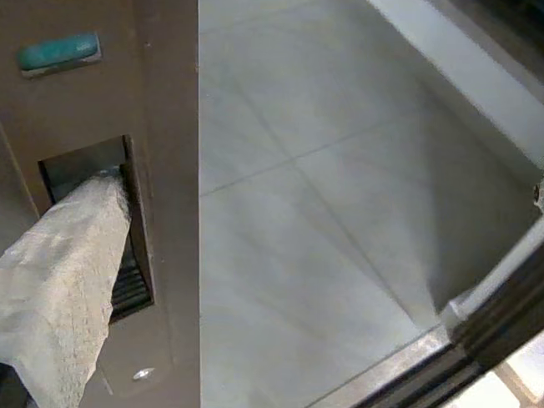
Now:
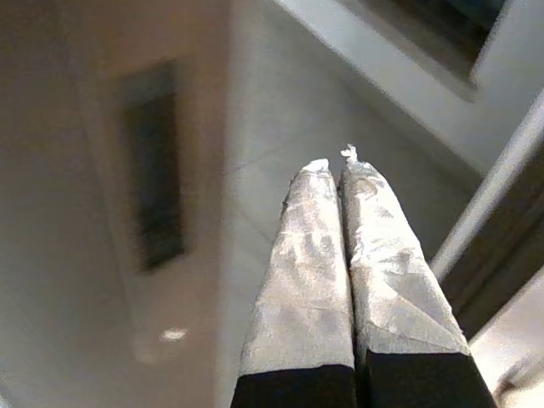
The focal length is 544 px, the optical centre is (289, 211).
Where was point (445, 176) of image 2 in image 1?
[514, 180]
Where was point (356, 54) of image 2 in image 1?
[436, 51]
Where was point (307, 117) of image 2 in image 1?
[380, 108]
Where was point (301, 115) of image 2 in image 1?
[375, 106]
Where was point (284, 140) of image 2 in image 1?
[357, 129]
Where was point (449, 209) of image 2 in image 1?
[514, 212]
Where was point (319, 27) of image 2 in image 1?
[400, 21]
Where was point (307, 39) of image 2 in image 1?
[385, 33]
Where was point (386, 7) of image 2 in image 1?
[474, 6]
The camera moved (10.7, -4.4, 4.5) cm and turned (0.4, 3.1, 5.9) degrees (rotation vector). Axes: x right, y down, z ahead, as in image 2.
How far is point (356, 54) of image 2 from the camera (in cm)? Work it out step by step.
Same point in image 1: (436, 51)
Lens distortion: small
Corrected for the turn = (436, 51) rotated by (-0.4, -3.1, -5.9) degrees = (388, 44)
Parallax in x = 388 − 356 = 32 px
Pixels from centre = 388 − 289 = 99 px
Depth = (focal length × move right − pixels from centre × move ahead) / parallax = (544 × 10.7 − 99 × 4.5) / 32 = (5820.8 − 445.5) / 32 = 5375.3 / 32 = 168.0 cm
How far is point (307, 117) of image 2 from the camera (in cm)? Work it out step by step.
Same point in image 1: (380, 108)
Lens distortion: small
Corrected for the turn = (380, 108) rotated by (-0.4, -3.1, -5.9) degrees = (339, 105)
Parallax in x = 339 − 307 = 32 px
Pixels from centre = 339 − 289 = 50 px
Depth = (focal length × move right − pixels from centre × move ahead) / parallax = (544 × 10.7 − 50 × 4.5) / 32 = (5820.8 − 225) / 32 = 5595.8 / 32 = 174.9 cm
